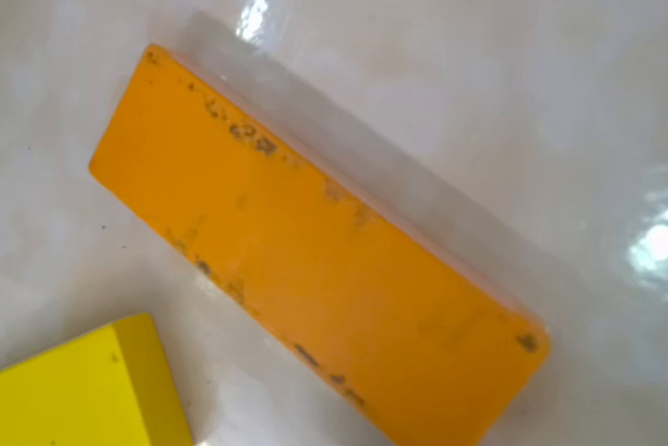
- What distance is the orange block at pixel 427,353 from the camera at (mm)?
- 104 mm
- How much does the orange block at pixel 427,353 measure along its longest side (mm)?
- 88 mm
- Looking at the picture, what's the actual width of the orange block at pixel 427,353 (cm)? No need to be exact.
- 3 cm
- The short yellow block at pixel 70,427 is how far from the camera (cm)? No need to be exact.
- 13 cm
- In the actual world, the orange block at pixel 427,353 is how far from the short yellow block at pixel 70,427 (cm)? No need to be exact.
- 8 cm
